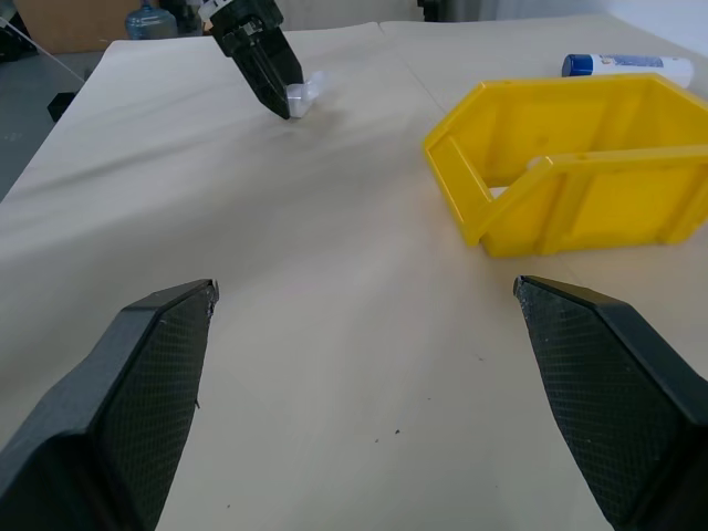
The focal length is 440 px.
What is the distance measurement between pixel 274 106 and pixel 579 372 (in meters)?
0.396

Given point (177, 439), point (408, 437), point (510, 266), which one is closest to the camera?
point (177, 439)

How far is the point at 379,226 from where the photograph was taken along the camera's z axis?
0.307 metres

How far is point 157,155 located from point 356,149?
18.0cm

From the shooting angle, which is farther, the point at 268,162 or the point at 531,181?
the point at 268,162

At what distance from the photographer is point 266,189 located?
34.7 centimetres

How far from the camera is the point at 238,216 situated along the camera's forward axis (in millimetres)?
322

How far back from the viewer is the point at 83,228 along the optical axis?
0.318 m

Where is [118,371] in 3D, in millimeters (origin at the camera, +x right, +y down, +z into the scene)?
(-32, 15, 61)

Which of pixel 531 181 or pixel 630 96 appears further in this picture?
pixel 630 96

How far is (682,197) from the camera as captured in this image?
0.260 meters

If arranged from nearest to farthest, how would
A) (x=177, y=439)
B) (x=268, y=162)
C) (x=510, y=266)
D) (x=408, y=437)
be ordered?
1. (x=177, y=439)
2. (x=408, y=437)
3. (x=510, y=266)
4. (x=268, y=162)

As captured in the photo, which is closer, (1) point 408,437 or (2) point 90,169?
(1) point 408,437

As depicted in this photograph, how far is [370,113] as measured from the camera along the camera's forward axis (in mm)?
446

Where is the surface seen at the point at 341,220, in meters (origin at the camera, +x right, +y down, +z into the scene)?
(-0.005, -0.032, 0.314)

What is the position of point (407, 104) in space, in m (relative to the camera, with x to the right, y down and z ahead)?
(0.063, -0.171, 0.462)

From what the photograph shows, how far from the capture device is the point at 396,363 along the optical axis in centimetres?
22.3

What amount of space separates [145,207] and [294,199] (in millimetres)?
116

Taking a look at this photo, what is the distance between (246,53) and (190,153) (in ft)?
0.332

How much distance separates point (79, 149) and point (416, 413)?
395 millimetres

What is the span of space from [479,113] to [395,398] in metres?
0.217

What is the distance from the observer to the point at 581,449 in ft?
0.250

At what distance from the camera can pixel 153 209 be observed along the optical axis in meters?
0.333
